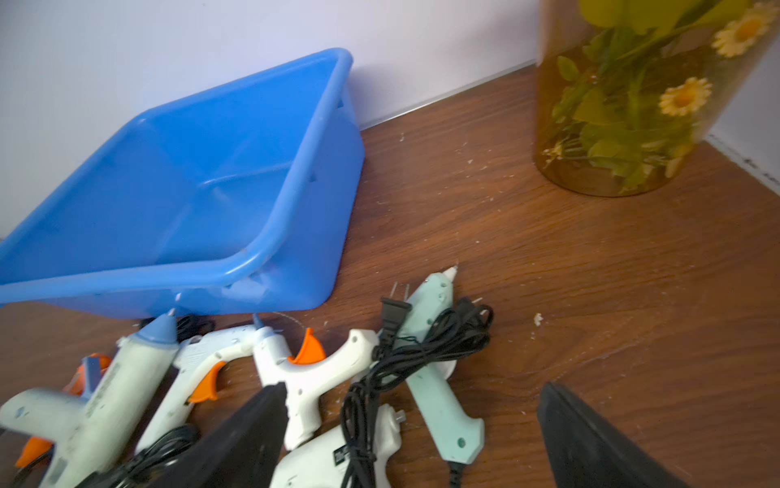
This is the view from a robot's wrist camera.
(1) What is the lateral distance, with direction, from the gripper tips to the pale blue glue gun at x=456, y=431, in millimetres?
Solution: 31 millimetres right, roughly.
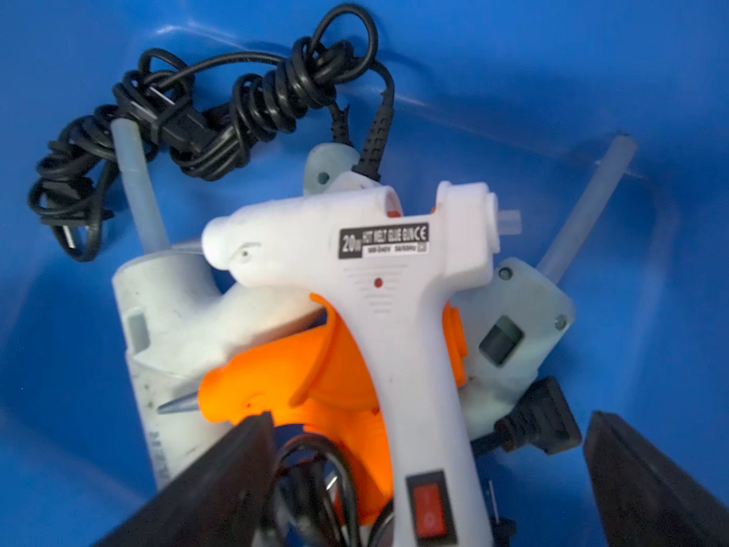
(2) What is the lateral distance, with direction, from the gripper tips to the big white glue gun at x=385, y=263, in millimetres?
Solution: 14 millimetres left, roughly.
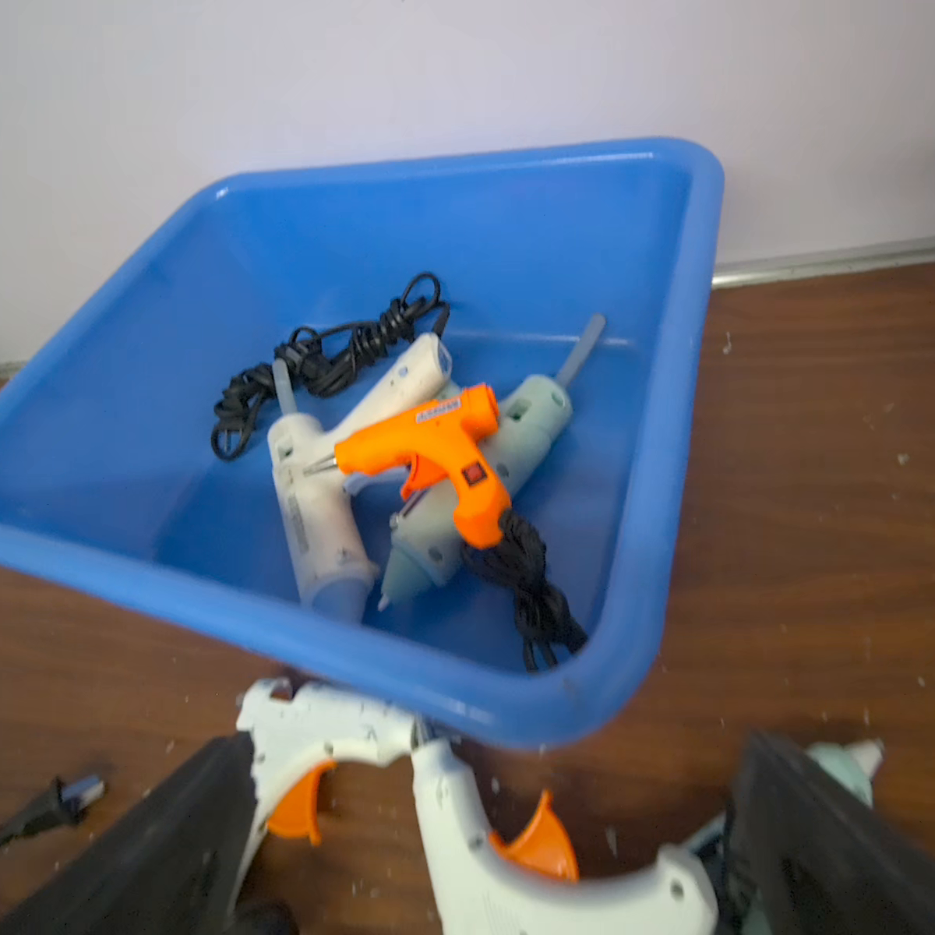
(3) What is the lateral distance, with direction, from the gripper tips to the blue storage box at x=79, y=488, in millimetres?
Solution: 274 millimetres left, roughly.
